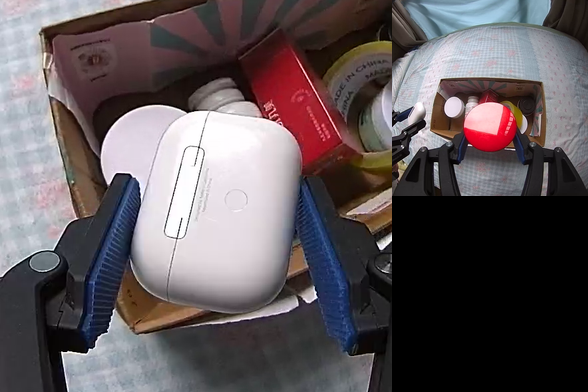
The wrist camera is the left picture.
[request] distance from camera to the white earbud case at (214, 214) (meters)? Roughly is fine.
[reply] Close to 0.11 meters.
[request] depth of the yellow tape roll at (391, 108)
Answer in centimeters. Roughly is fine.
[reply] About 27 centimeters from the camera.
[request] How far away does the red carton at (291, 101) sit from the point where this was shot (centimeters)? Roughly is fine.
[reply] It's 25 centimeters away.
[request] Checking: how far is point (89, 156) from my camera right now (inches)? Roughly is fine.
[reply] The depth is 9 inches.
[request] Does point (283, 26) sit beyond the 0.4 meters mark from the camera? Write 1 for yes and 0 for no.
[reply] 0
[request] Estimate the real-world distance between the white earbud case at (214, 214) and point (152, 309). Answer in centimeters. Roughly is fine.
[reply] It comes to 9 centimeters.
